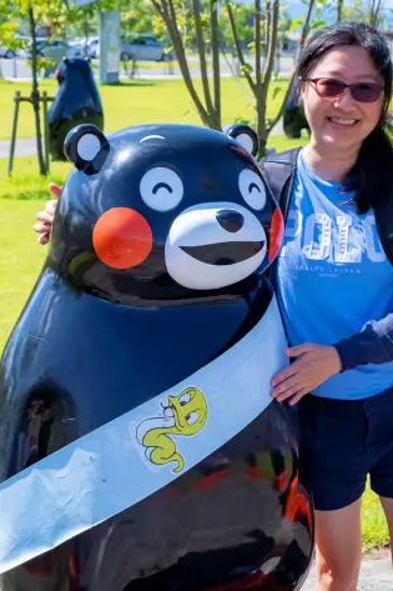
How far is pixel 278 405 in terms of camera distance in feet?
9.24

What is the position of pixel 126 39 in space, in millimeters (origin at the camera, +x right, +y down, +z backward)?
(-3402, -12445, -60572)

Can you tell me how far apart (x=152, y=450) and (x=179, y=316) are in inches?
12.2

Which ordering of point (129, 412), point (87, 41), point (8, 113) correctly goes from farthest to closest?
point (87, 41) → point (8, 113) → point (129, 412)

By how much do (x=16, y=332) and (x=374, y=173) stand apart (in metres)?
0.92

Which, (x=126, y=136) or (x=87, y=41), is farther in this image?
(x=87, y=41)

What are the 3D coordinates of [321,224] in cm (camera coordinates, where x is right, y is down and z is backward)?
(30, -17, -292)

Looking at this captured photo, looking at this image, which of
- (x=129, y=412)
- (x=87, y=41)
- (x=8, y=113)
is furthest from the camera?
(x=87, y=41)

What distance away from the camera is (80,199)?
2719 mm

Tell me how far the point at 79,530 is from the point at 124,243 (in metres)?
0.62

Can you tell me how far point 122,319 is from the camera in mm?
2678

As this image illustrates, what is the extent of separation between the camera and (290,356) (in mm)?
2824

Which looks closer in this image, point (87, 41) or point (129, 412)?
point (129, 412)

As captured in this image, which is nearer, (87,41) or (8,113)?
(8,113)

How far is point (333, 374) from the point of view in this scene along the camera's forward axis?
2808 millimetres

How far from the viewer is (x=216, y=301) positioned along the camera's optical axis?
2764 millimetres

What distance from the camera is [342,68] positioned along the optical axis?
2.88 m

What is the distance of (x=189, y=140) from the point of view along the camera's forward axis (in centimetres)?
273

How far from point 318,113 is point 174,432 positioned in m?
0.85

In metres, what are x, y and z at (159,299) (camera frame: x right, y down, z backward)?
(-0.08, 0.01, -2.69)

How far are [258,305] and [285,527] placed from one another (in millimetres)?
527

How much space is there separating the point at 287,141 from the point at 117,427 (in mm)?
19461

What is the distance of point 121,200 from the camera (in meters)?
2.65
